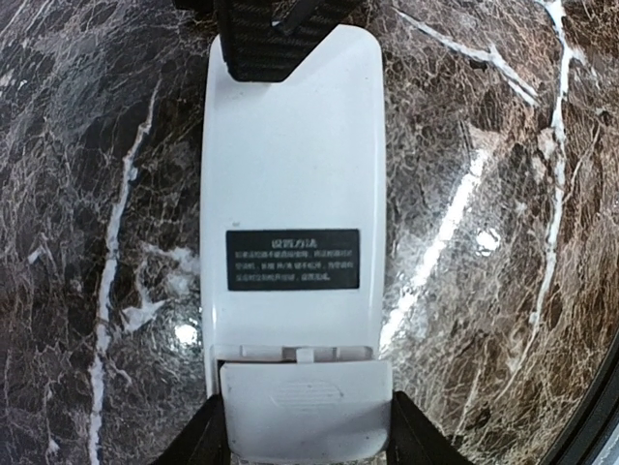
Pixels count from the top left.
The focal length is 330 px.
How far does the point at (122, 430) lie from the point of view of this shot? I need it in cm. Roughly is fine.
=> 11 cm
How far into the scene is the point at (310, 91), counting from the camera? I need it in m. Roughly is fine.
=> 0.09 m
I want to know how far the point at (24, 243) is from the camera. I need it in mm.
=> 107 mm
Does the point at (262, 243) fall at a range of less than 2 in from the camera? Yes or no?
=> no
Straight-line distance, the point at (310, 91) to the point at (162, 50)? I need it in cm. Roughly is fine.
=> 7 cm
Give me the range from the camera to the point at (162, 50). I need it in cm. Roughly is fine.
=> 11 cm
